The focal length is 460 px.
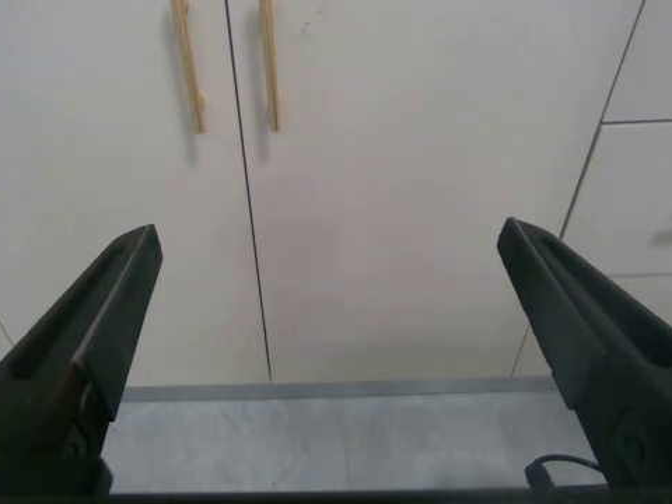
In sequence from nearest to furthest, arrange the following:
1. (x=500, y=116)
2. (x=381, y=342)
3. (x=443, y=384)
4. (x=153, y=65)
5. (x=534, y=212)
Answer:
(x=153, y=65) → (x=500, y=116) → (x=534, y=212) → (x=381, y=342) → (x=443, y=384)

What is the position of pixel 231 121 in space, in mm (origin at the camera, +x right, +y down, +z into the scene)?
(-113, -142, 488)

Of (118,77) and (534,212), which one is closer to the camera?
(118,77)

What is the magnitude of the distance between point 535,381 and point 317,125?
2.064ft

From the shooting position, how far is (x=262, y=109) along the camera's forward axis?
0.48m

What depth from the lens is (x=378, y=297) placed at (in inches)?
25.81

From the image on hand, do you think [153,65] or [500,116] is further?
[500,116]

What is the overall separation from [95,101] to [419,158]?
0.36 metres

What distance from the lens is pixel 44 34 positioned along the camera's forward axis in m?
0.42

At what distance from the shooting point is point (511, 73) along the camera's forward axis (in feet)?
1.60

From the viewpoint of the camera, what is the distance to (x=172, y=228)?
0.56 meters

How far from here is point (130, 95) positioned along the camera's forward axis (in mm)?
462

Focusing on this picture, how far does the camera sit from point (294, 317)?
2.184 feet

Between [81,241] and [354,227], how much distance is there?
0.35 metres

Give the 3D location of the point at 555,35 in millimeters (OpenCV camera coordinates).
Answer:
(216, -214, 469)

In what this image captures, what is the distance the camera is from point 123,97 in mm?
462

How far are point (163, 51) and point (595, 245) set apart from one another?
0.58 m

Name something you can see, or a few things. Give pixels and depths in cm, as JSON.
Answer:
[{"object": "double cabinet doors", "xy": [413, 167], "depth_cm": 54.1}]
